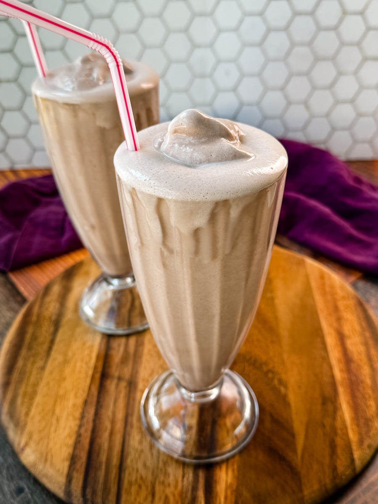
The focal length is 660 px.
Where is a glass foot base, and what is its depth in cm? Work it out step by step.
Pixel: (200, 418)
Endpoints: (141, 416), (257, 420)
Size in pixels = sqrt((257 - 141)^2 + (420 - 416)^2) = 116 px
Actual size ≈ 7.4 cm
Depth = focal length * actual size / size in pixels = 660 * 7.4 / 116 = 42.1 cm
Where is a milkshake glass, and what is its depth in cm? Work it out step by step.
Pixel: (200, 270)
Endpoints: (197, 462), (200, 111)
Size in pixels = sqrt((200 - 197)^2 + (462 - 111)^2) = 351 px
Actual size ≈ 17.8 cm
Depth = focal length * actual size / size in pixels = 660 * 17.8 / 351 = 33.5 cm
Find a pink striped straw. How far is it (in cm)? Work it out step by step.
Pixel: (35, 48)
Endpoints: (27, 21), (45, 76)
Size in pixels = sqrt((45 - 27)^2 + (76 - 21)^2) = 58 px
Actual size ≈ 3.8 cm
Depth = focal length * actual size / size in pixels = 660 * 3.8 / 58 = 43.2 cm
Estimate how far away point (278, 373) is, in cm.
43.5
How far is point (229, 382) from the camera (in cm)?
43.9
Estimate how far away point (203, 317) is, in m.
0.35
